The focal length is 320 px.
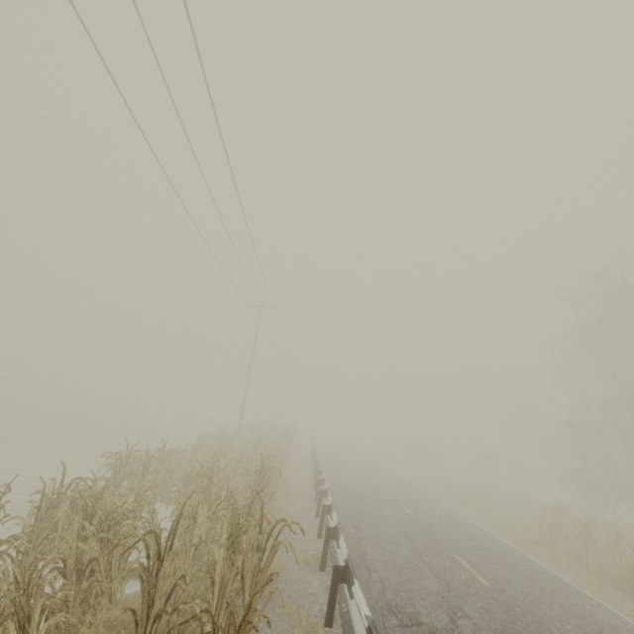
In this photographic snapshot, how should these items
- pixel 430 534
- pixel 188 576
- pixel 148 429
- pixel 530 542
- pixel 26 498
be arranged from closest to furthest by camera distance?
1. pixel 188 576
2. pixel 26 498
3. pixel 430 534
4. pixel 530 542
5. pixel 148 429

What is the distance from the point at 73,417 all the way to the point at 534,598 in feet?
104

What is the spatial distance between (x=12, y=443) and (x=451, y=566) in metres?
19.2

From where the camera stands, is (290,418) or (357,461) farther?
(290,418)

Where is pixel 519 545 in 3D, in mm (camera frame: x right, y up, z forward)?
(8173, -9212, 12789)

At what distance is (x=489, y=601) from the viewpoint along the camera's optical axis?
696 cm

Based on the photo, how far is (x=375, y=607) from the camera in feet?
19.7

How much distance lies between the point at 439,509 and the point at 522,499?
15171 millimetres

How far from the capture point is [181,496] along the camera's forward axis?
8453mm

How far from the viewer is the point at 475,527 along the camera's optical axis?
13703 mm

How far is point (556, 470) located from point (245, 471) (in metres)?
32.1

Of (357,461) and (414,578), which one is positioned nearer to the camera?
(414,578)

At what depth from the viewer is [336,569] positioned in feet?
18.5

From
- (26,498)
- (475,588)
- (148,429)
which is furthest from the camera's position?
(148,429)

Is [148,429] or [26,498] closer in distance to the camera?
[26,498]

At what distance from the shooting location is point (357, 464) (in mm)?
26625

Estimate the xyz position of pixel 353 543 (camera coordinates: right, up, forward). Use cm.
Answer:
(103, -642, 899)

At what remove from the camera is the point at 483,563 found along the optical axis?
9.30 meters

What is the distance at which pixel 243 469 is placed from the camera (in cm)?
1302

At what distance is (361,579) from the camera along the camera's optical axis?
23.0 ft
